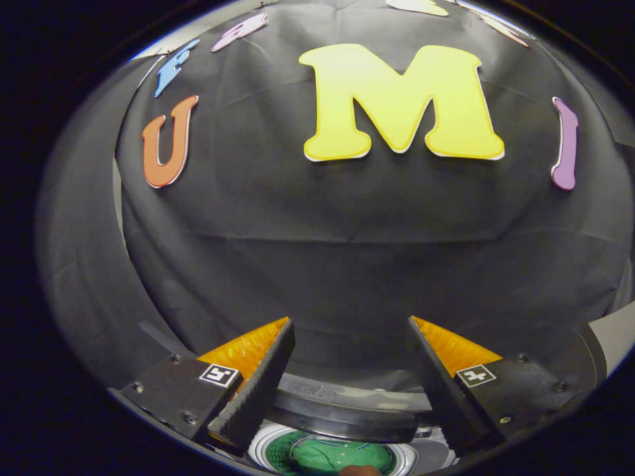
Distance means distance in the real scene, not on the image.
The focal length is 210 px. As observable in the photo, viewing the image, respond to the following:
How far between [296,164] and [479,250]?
1.199ft

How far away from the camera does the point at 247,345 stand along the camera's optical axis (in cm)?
10.8

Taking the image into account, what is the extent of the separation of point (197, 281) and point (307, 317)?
0.336 m

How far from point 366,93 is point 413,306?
0.446 metres

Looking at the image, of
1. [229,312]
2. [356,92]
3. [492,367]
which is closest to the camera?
[492,367]

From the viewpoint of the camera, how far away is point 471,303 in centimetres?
32.9

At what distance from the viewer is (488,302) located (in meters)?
0.317

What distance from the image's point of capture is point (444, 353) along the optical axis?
84 millimetres

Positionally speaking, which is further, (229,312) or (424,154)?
(229,312)

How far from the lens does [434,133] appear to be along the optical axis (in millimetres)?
246

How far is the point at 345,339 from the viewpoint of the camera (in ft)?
1.418

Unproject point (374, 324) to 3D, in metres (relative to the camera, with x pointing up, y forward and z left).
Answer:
(-0.208, 0.400, -0.113)

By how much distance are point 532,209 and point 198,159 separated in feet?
2.289

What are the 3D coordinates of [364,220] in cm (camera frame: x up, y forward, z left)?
(3.3, 34.1, -7.6)

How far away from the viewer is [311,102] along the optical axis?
0.934 feet

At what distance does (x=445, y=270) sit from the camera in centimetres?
32.8

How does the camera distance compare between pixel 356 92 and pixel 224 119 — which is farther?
pixel 224 119

